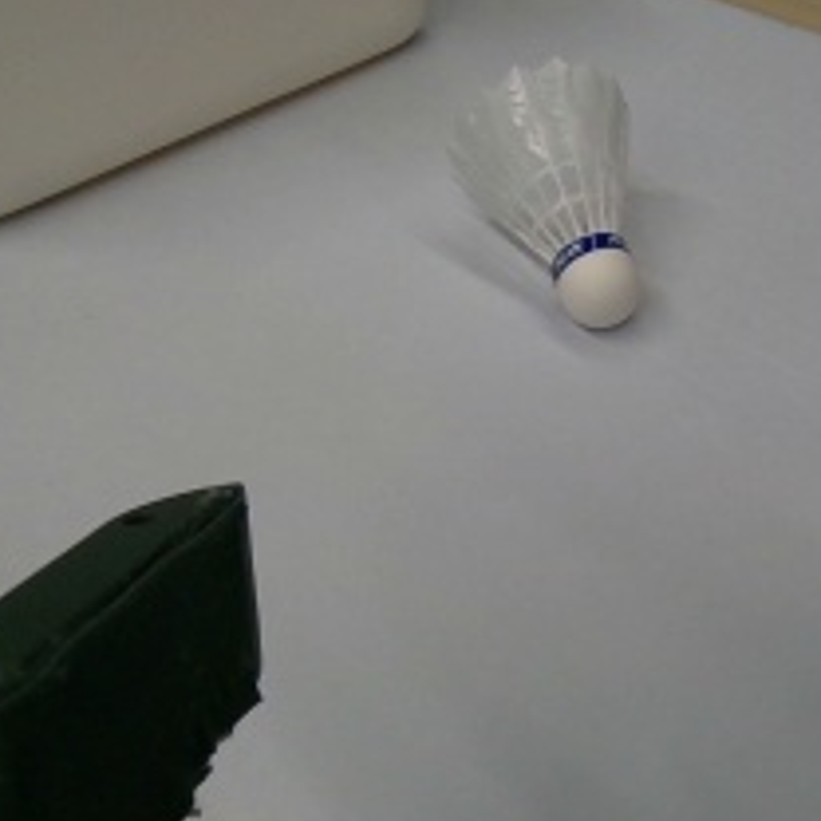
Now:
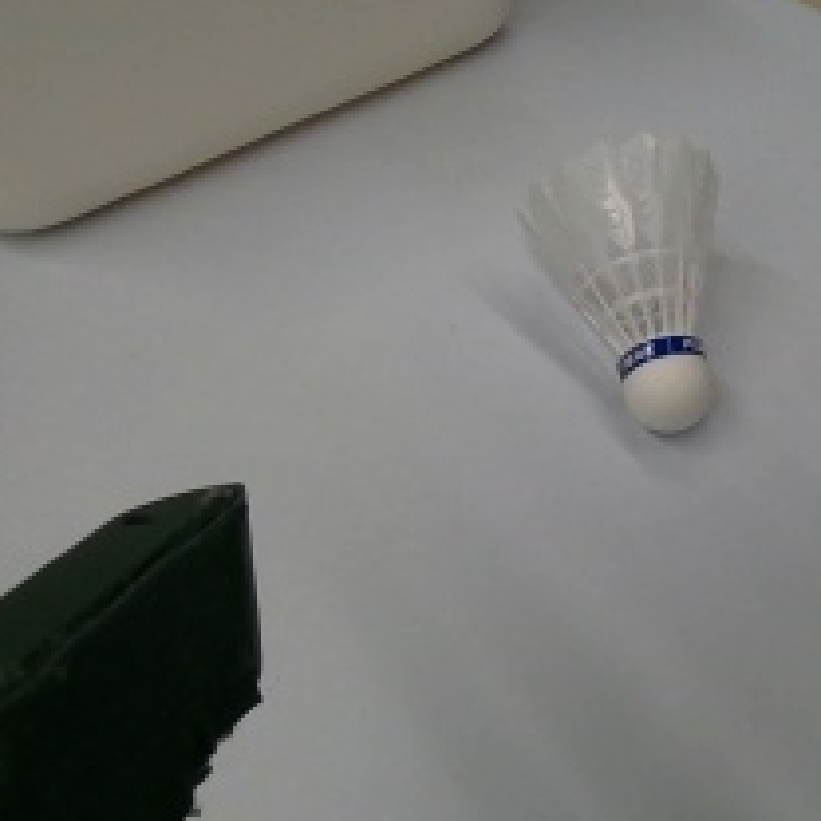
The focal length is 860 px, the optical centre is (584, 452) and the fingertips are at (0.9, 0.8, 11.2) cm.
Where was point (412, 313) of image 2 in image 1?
[354, 260]
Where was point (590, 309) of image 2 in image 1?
[521, 227]
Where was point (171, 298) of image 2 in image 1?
[118, 268]
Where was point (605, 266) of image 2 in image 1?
[531, 179]
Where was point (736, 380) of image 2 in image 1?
[663, 286]
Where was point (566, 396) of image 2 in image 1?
[504, 312]
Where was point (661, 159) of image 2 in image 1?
[572, 81]
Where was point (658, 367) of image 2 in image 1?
[587, 262]
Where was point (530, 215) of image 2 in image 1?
[458, 145]
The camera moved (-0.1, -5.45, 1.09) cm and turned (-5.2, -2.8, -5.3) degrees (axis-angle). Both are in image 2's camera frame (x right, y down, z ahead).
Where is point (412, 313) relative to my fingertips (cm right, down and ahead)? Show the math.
Match in image 1: (354, 260)
Lens distortion: small
Corrected for the turn = (354, 260) rotated by (5.2, 2.8, 5.3) degrees = (416, 160)
Shift in y = 160 − 313 = -153 px
Pixels from centre = 160 − 452 = -292 px
Depth = (focal length × move down − pixels from centre × move ahead) ÷ shift = (860 × (-5.45) − (-292) × 1.09) ÷ (-153) = (-4687 − (-318.28)) ÷ (-153) = -4368.72 ÷ (-153) = 28.6 cm
Right of the camera = (x − centre x) × depth ÷ focal length = (412 − 584) × 28.6 ÷ 860 = -5.7 cm
Down from the camera = (y − centre y) × depth ÷ focal length = (313 − 452) × 28.6 ÷ 860 = -4.6 cm
From the fingertips = (right, down, depth) − fingertips = (-5.7, -4.6, 28.6) − (0.9, 0.8, 11.2) = (-6.6, -5.4, 17.4) cm
Between the fingers? no
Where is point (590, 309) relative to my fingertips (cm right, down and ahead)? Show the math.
Match in image 1: (521, 227)
Lens distortion: small
Corrected for the turn = (521, 227) rotated by (5.2, 2.8, 5.3) degrees = (587, 139)
Shift in y = 139 − 309 = -170 px
Pixels from centre = 139 − 452 = -313 px
Depth = (focal length × move down − pixels from centre × move ahead) ÷ shift = (860 × (-5.45) − (-313) × 1.09) ÷ (-170) = (-4687 − (-341.17)) ÷ (-170) = -4345.83 ÷ (-170) = 25.6 cm
Right of the camera = (x − centre x) × depth ÷ focal length = (590 − 584) × 25.6 ÷ 860 = 0.2 cm
Down from the camera = (y − centre y) × depth ÷ focal length = (309 − 452) × 25.6 ÷ 860 = -4.3 cm
From the fingertips = (right, down, depth) − fingertips = (0.2, -4.3, 25.6) − (0.9, 0.8, 11.2) = (-0.7, -5.1, 14.4) cm
Between the fingers? no
